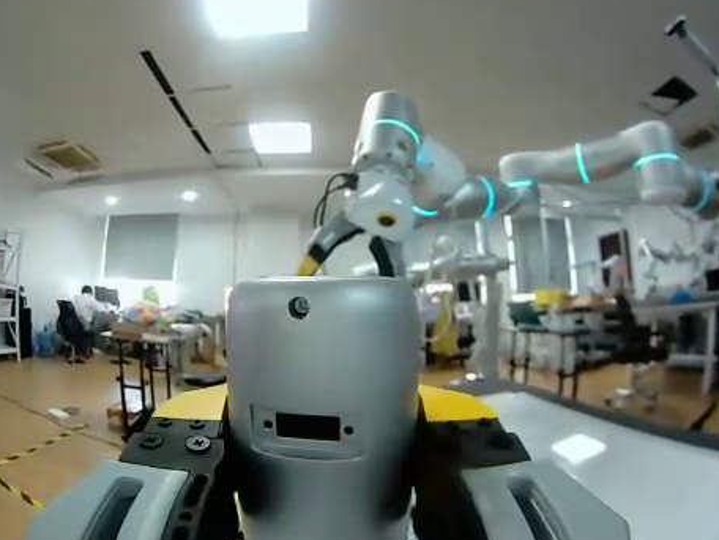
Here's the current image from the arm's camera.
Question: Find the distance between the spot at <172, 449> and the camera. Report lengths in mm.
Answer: Relative to the camera, the spot at <172, 449> sits at a depth of 62 millimetres.

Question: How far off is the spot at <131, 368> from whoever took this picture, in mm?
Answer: The spot at <131, 368> has a depth from the camera of 3245 millimetres.

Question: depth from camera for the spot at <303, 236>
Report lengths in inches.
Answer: The distance between the lens and the spot at <303, 236> is 196.6 inches.

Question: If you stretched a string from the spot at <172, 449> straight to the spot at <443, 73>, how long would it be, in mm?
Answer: The spot at <172, 449> and the spot at <443, 73> sit about 2775 millimetres from each other.

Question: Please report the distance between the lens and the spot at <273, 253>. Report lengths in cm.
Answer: Measured from the camera, the spot at <273, 253> is 484.5 centimetres away.

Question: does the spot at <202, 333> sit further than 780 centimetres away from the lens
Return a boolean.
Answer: false

